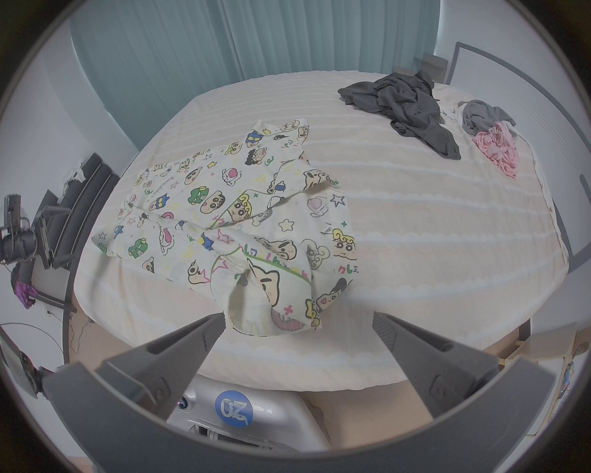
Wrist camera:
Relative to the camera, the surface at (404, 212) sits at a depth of 221 millimetres.
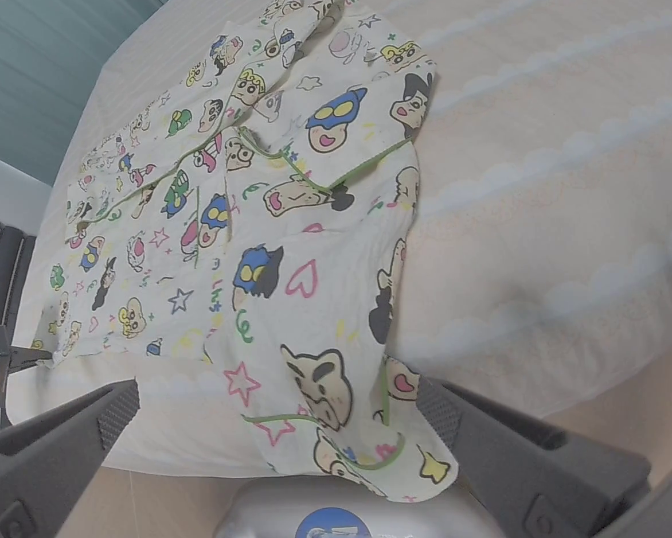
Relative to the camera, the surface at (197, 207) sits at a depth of 257 millimetres.
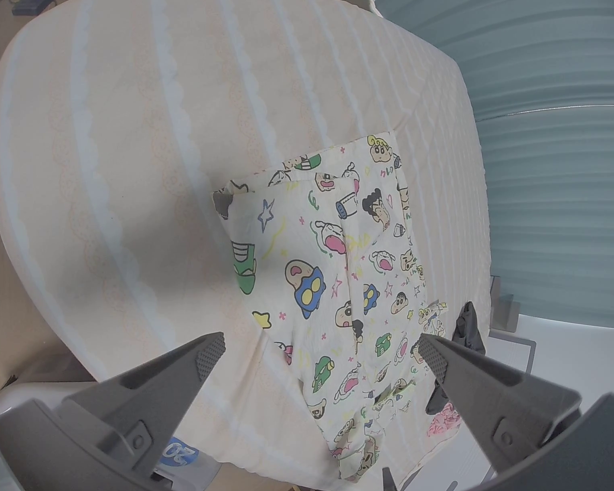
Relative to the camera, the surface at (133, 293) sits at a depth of 132 millimetres.
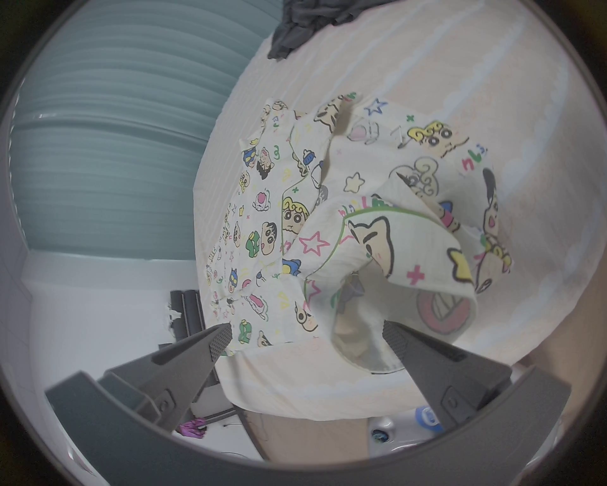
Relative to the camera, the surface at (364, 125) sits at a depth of 141 millimetres.
